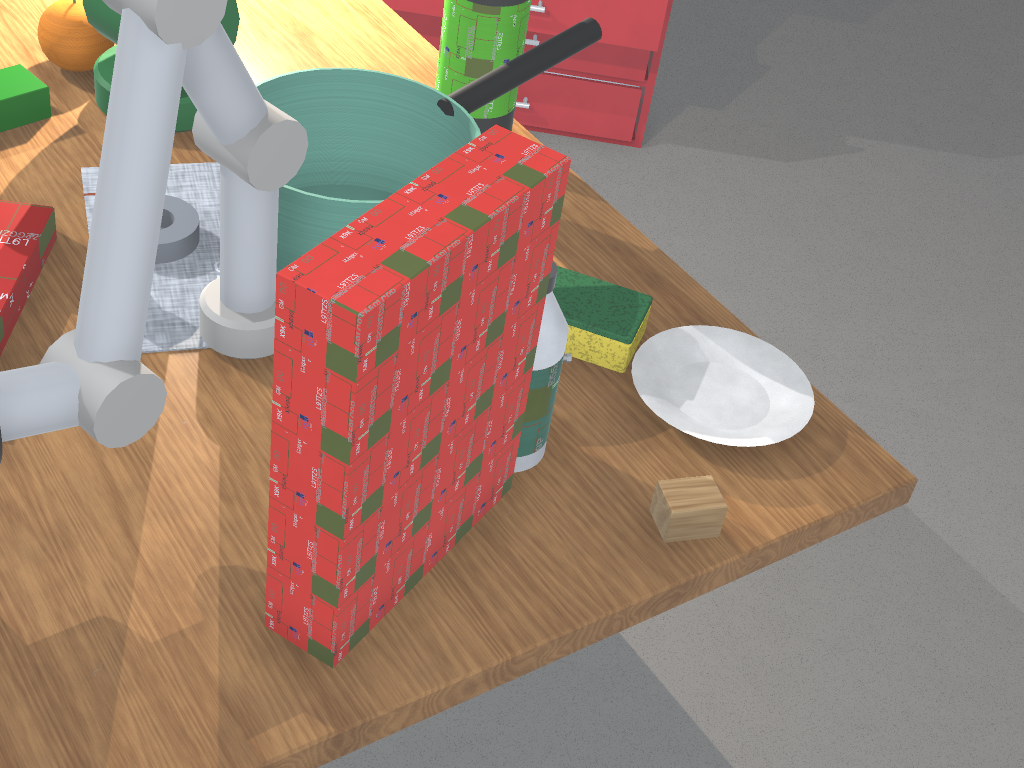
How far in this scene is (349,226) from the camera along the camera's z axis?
2.475 ft

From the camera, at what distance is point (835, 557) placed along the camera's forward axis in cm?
232.0

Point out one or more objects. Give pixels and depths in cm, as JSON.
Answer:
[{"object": "box", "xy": [404, 384], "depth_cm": 77.7}, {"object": "plate", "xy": [723, 386], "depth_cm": 112.2}]

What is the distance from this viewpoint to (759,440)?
3.487 ft

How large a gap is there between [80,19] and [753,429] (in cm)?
72.1

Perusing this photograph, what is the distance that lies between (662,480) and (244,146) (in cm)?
36.1

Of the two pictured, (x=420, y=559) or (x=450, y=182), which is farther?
(x=420, y=559)

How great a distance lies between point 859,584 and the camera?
2281mm

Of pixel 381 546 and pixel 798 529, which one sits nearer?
pixel 381 546

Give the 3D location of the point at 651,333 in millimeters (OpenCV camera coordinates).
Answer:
(113, -41, 1169)

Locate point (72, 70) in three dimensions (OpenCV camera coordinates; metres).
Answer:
(-0.410, -0.292, 1.346)

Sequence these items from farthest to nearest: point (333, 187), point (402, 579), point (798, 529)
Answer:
point (333, 187) → point (798, 529) → point (402, 579)

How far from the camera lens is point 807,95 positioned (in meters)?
3.518

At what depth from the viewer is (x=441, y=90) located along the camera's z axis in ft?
4.304

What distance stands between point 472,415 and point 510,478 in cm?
12.7

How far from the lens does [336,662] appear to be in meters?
0.872

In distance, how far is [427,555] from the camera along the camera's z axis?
92.5 cm

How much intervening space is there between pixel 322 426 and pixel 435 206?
0.133 m
